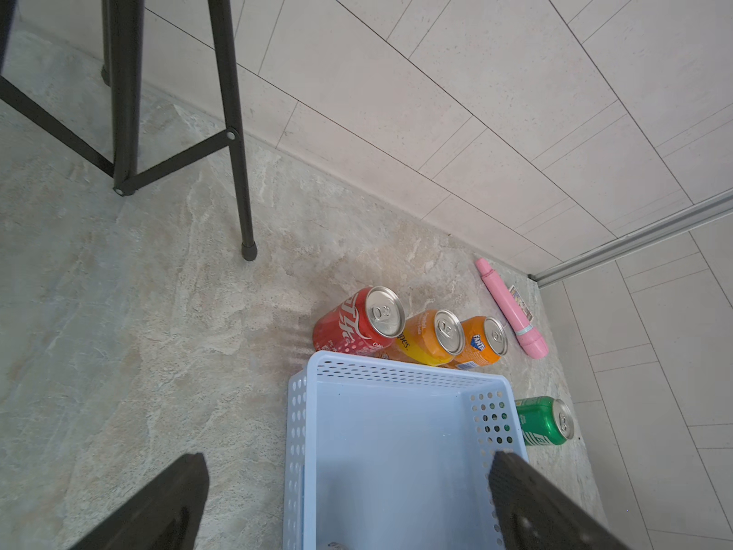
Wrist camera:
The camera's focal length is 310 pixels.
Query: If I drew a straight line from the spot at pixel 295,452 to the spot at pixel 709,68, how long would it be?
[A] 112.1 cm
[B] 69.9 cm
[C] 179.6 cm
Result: [B] 69.9 cm
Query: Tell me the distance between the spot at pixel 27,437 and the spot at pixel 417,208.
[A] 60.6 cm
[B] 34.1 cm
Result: [A] 60.6 cm
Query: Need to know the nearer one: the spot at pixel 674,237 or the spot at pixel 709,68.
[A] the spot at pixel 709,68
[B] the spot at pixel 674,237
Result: [A] the spot at pixel 709,68
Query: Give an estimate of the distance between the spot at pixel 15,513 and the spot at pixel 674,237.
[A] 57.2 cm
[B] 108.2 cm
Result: [B] 108.2 cm
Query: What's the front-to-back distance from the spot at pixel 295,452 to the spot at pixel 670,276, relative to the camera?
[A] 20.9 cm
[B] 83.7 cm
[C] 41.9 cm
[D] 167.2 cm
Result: [C] 41.9 cm
